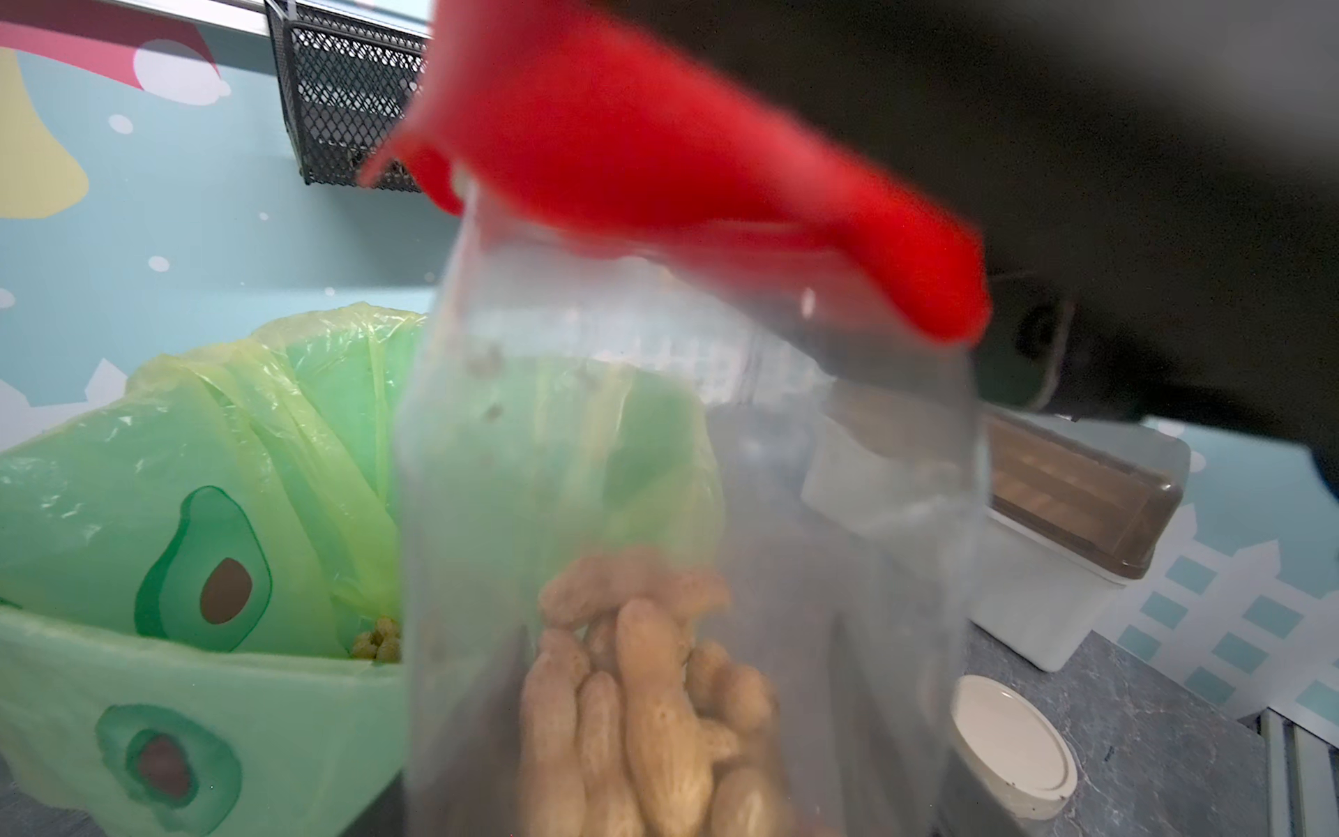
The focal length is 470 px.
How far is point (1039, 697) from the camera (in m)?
0.45
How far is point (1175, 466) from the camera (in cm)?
42.0
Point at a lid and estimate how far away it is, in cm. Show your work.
Pixel: (1090, 501)
Opposite edges: (1051, 540), (1088, 446)
Span in pixels = √((1088 − 1051)² + (540 − 446)²) = 101 px
True span ≈ 8.8 cm
Distance from the camera = focal length × true span ÷ span in pixels = 470 × 8.8 ÷ 101 = 41.0 cm
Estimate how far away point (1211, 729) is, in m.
0.45
